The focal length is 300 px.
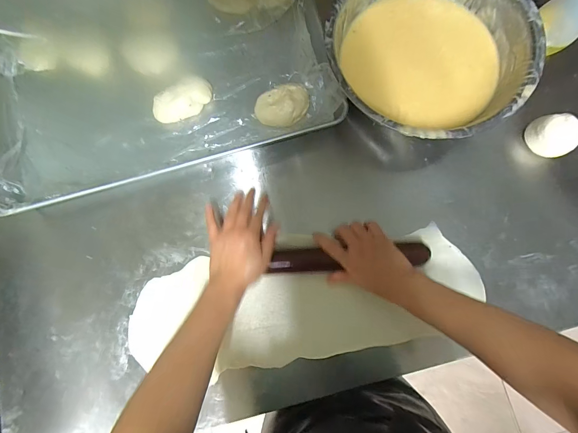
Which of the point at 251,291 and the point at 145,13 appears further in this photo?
the point at 145,13

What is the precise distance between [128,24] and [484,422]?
1.751 metres

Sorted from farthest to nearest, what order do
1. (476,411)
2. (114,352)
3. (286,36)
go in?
(476,411) → (286,36) → (114,352)

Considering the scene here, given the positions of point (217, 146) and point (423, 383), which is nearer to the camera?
point (217, 146)

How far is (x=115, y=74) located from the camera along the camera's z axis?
57.4 cm

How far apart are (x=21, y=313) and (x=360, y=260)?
0.568 meters

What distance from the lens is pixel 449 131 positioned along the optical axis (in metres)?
0.431

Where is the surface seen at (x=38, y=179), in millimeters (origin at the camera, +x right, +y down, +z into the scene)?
(-439, -66, 527)

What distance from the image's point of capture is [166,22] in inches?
21.85

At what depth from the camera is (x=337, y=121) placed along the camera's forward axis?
1.637 ft

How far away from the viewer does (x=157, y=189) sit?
0.529 metres

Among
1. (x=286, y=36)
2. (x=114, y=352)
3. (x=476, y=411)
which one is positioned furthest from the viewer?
(x=476, y=411)

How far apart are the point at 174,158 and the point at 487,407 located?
1503 millimetres

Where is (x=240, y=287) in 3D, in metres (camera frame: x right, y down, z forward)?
(-0.067, 0.099, 0.417)

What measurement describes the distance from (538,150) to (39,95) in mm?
898

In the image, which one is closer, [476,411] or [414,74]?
[414,74]

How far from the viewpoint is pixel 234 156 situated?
0.530 m

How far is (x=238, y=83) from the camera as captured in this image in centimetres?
55.0

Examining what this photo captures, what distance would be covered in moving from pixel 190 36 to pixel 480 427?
1669mm

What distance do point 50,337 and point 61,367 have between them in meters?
0.053

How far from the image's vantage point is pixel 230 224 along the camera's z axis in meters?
0.456

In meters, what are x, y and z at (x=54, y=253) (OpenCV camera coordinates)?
(-0.408, 0.064, 0.523)

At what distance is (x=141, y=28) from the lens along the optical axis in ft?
1.839
